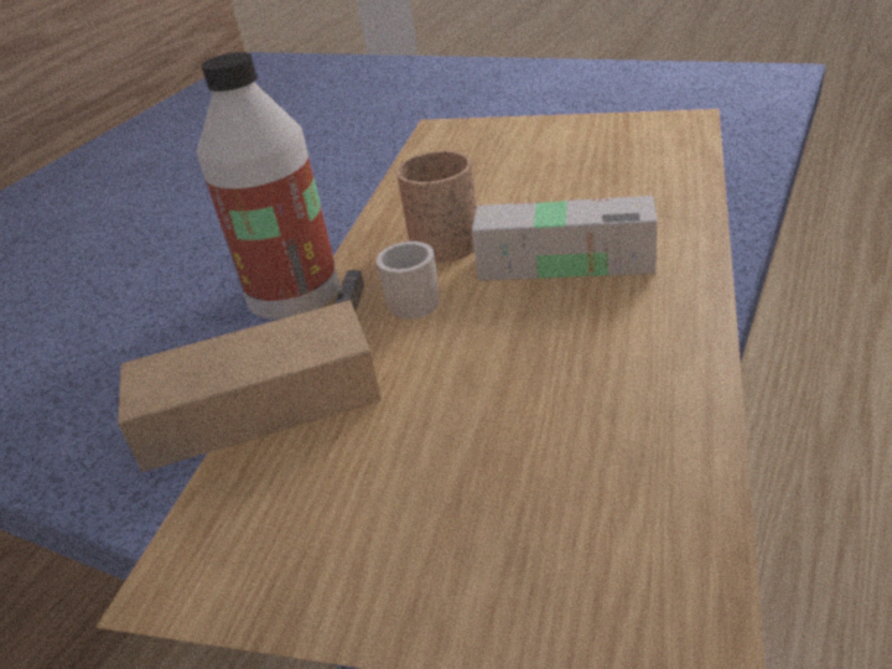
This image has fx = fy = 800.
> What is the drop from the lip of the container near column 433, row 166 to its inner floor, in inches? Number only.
2
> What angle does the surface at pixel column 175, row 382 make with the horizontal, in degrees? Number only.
0
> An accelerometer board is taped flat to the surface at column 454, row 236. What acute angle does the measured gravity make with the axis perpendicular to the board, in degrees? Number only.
89
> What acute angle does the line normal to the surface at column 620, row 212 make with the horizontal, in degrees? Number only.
90
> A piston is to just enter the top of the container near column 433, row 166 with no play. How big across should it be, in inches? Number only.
2
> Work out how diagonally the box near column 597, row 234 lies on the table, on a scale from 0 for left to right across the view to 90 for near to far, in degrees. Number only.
7
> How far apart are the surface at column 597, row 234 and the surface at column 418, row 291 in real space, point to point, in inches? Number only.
5
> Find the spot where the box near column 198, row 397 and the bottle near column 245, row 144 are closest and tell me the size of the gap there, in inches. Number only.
2
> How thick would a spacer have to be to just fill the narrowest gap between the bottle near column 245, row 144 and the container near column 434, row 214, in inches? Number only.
2
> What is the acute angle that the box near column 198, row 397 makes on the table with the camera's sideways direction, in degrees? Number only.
17
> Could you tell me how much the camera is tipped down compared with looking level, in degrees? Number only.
36
